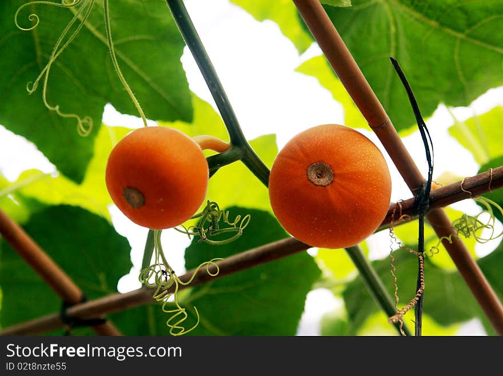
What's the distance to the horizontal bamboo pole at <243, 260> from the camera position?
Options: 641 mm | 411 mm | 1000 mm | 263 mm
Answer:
641 mm
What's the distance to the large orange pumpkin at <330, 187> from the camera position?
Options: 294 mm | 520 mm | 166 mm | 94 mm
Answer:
520 mm
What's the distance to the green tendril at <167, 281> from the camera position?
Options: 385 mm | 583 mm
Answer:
583 mm
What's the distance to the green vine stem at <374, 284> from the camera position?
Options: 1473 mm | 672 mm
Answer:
672 mm
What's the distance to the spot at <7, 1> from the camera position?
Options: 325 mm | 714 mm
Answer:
714 mm
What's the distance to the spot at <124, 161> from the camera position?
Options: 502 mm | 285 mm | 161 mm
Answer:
502 mm
